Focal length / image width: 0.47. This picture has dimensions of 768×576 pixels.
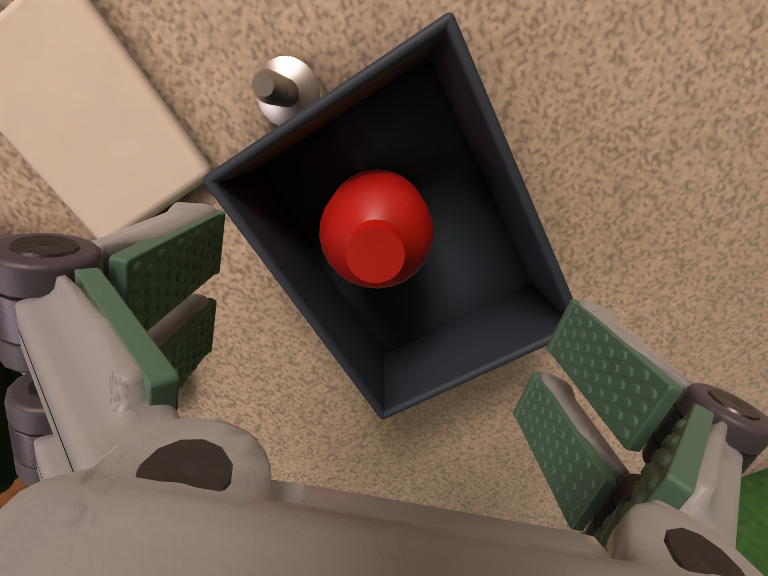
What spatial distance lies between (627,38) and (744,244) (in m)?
0.18

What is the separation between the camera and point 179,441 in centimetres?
3.8

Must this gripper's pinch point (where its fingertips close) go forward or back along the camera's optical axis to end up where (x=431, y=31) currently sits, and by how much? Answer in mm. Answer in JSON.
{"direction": "forward", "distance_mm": 34}

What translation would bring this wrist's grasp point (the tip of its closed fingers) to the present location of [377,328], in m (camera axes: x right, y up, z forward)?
(-0.006, -0.020, 0.168)

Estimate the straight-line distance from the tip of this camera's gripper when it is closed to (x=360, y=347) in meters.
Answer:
0.14

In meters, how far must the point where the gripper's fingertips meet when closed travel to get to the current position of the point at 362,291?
0.16

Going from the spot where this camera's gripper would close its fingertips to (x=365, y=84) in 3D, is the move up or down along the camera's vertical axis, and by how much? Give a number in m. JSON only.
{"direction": "up", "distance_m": 0.106}

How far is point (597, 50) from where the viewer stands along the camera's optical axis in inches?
9.06

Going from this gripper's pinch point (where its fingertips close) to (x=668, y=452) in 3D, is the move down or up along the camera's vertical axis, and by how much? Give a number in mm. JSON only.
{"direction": "down", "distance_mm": 18}

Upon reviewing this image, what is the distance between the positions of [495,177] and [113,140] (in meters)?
0.24

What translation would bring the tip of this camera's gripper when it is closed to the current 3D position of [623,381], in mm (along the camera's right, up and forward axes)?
(60, -12, -32)

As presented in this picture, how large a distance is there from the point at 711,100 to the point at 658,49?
50 millimetres

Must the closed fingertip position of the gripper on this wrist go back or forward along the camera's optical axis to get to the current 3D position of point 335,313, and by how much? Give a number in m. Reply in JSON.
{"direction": "forward", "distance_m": 0.123}

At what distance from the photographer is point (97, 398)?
4.6 centimetres

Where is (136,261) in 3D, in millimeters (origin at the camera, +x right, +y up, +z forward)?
(-48, 5, 74)

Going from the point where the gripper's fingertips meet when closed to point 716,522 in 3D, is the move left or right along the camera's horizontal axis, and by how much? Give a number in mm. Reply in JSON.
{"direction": "right", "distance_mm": 48}

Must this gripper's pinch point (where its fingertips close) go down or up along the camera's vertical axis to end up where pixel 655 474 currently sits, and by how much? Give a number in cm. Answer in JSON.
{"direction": "down", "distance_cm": 1.9}

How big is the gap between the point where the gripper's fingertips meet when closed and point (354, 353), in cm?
12.5

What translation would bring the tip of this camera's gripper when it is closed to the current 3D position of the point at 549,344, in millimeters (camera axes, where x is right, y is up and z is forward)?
(56, -7, 1)

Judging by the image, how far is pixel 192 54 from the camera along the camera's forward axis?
0.23 metres
